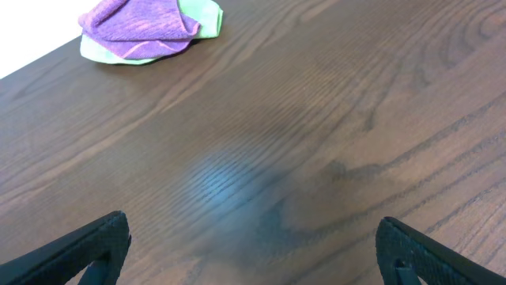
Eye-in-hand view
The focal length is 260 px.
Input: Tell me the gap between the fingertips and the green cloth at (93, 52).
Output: 43.2 cm
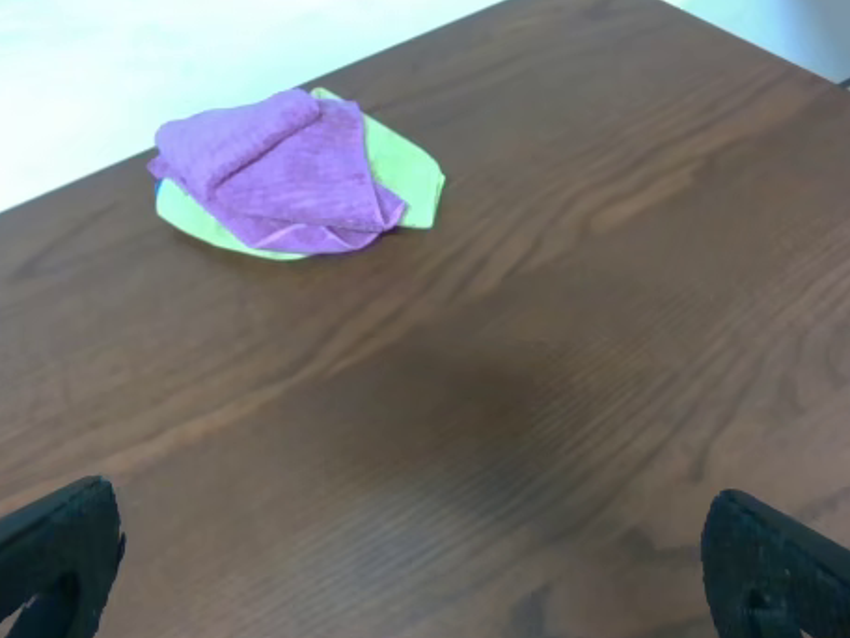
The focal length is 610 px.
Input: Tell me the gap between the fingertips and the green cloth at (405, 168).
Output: 41.8 cm
